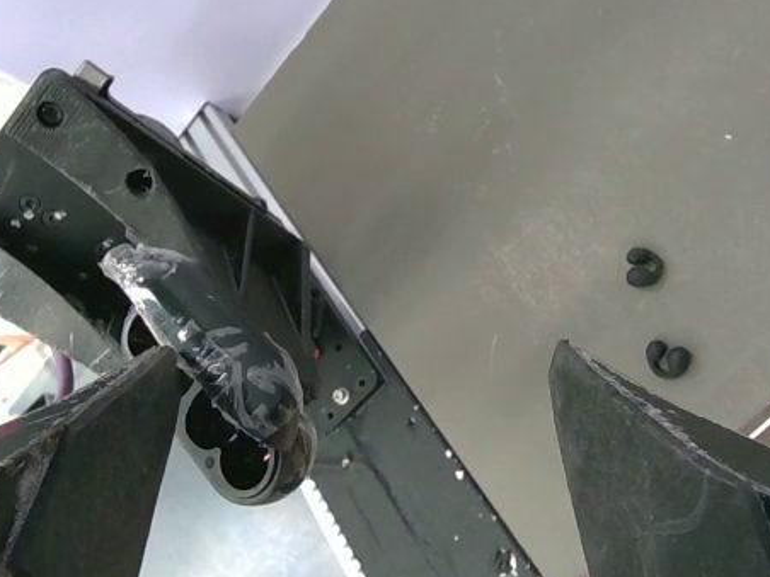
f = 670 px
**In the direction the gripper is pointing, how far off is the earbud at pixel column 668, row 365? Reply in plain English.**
To be level with the earbud at pixel column 668, row 365, the gripper must still advance 0.139 meters.

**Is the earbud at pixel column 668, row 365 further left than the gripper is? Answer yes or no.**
No.

